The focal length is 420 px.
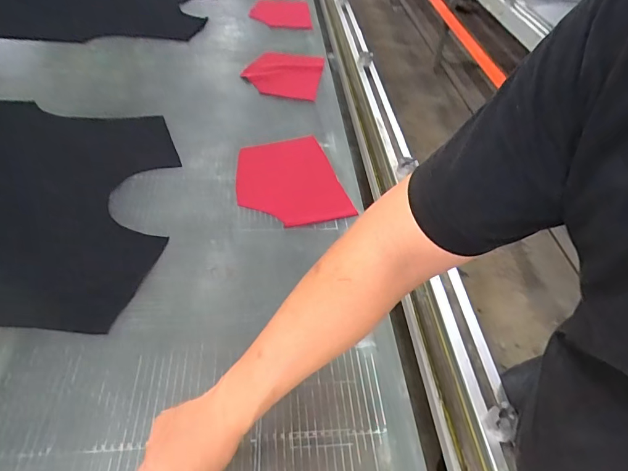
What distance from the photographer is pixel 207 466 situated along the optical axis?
395 millimetres

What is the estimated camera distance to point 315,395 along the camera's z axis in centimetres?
55.1

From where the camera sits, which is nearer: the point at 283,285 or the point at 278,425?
the point at 278,425

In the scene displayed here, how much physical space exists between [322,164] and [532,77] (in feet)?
2.159

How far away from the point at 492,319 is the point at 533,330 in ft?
0.549

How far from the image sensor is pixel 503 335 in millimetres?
1684

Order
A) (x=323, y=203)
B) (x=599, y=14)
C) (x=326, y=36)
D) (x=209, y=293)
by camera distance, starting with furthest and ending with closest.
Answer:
(x=326, y=36)
(x=323, y=203)
(x=209, y=293)
(x=599, y=14)

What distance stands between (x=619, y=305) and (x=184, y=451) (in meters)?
0.370

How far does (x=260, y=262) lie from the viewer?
2.280 feet

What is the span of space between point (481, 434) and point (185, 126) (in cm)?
87.2

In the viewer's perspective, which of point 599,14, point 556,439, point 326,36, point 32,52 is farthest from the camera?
point 326,36

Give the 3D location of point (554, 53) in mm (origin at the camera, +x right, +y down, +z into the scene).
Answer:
(140, -106, 244)

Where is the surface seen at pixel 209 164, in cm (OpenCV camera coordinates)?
(-21.9, -14.9, 87.6)

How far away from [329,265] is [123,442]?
0.350 meters

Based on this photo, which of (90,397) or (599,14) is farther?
(90,397)

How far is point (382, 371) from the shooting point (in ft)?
1.911

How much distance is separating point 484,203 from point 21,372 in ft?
1.972

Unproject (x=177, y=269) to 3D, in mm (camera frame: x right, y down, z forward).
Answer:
(-219, 55, 669)

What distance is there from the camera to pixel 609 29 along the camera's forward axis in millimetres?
214

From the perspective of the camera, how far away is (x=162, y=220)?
2.465 ft

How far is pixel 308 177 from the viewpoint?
0.869 m

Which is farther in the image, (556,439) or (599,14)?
(556,439)

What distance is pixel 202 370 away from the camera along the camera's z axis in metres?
0.567
